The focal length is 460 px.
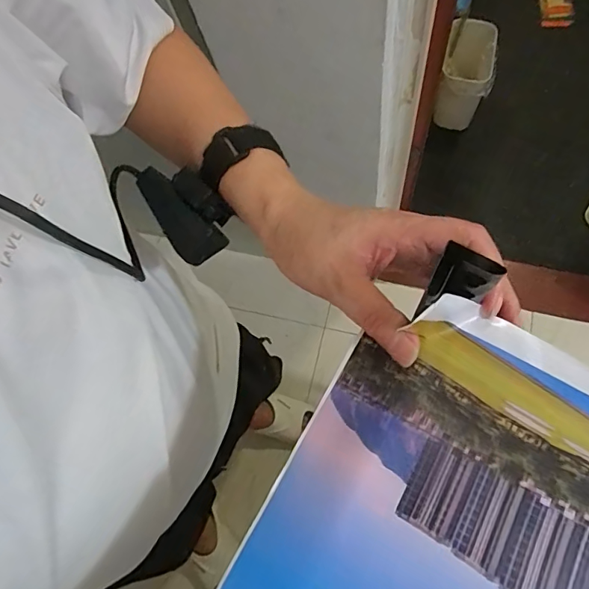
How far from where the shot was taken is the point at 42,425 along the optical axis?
0.246 metres

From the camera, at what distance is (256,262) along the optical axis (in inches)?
55.61

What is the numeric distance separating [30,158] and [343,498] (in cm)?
21.6

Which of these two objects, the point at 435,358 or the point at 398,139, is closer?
the point at 435,358

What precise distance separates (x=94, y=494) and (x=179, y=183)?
7.52 inches

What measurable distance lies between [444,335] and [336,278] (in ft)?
0.213

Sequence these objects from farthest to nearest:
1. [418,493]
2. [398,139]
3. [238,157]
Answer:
[398,139] > [238,157] > [418,493]

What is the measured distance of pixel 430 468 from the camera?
0.749ft

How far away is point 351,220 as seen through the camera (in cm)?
25.7

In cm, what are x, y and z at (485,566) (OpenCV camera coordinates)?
(8.8, 12.0, 21.4)

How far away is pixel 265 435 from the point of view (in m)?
1.269

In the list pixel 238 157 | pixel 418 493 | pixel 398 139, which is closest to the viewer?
pixel 418 493

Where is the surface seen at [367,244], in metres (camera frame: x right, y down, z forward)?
(0.043, -0.029, 0.251)

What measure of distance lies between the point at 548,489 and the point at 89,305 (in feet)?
0.803

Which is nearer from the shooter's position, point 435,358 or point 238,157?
point 435,358

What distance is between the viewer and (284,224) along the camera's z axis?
0.924ft

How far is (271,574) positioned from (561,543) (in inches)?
5.26

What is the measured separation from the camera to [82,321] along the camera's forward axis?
0.252 meters

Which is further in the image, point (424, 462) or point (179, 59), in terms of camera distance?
point (179, 59)

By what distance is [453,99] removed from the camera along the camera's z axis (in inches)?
52.27

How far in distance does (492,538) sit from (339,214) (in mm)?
179

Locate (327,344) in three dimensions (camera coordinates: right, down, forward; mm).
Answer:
(109, 132, 1344)

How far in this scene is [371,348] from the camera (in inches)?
10.05
